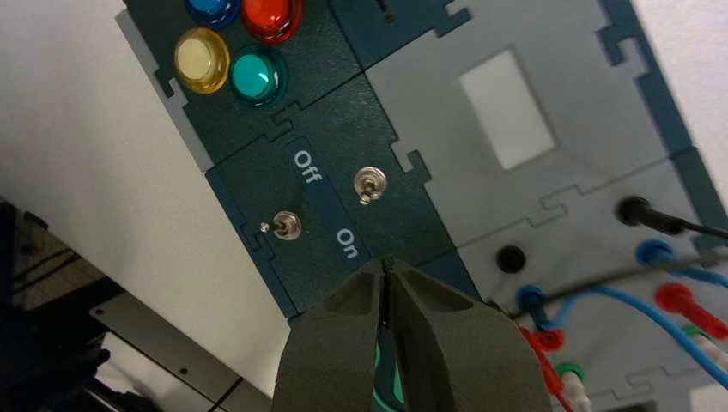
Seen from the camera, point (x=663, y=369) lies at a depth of 0.17 m.
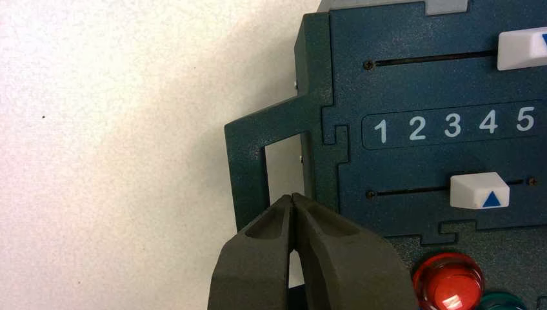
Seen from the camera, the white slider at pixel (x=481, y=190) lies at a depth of 0.11 m.
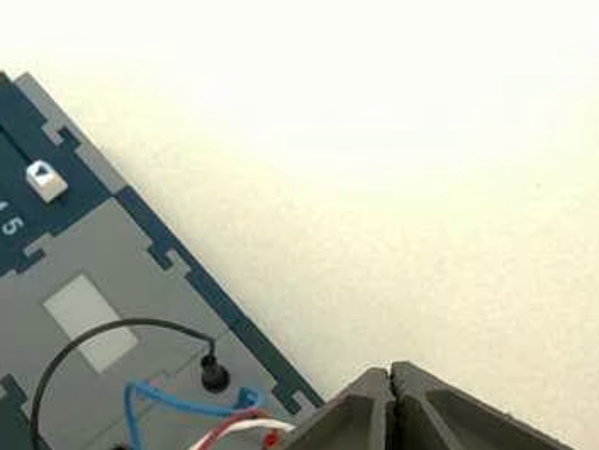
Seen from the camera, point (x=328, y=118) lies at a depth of 0.51 m.
